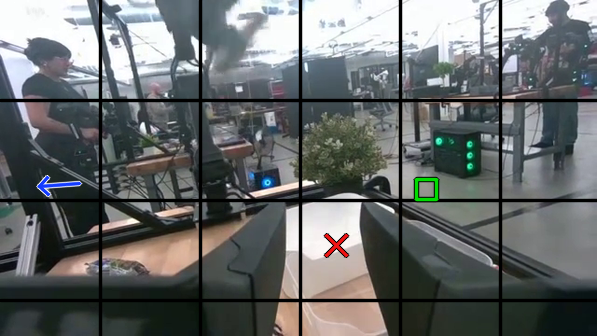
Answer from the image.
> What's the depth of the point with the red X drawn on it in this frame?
Approx. 42.7 centimetres
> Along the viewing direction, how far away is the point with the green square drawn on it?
Approx. 317.7 centimetres
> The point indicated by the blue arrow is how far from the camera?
Approx. 61.8 centimetres
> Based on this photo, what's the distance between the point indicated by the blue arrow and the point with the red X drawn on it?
Approx. 62.5 centimetres
